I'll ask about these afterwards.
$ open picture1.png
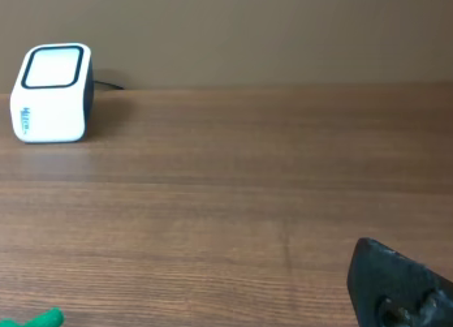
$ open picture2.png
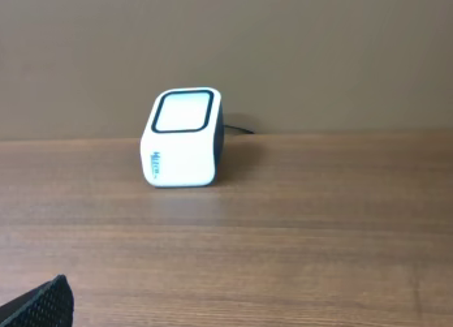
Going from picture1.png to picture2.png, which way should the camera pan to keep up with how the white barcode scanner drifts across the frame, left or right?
right
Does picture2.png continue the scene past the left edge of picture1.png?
yes
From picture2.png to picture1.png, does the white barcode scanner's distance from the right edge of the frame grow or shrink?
grow
